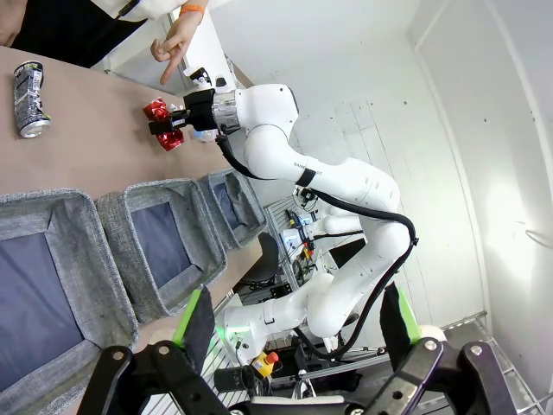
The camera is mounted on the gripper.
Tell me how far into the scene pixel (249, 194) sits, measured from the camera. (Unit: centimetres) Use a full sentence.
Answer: The range from the camera to pixel (249, 194) is 103.6 cm.
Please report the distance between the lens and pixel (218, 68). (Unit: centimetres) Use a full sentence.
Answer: The distance from the camera to pixel (218, 68) is 144.0 cm.
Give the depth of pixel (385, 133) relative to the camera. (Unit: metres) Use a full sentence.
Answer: Pixel (385, 133) is at a depth of 3.358 m.
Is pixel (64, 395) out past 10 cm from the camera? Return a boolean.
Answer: true
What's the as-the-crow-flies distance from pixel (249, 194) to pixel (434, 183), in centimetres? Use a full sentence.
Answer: From pixel (249, 194) to pixel (434, 183) it is 299.4 cm.
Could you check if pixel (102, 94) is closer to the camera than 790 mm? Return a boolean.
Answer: true
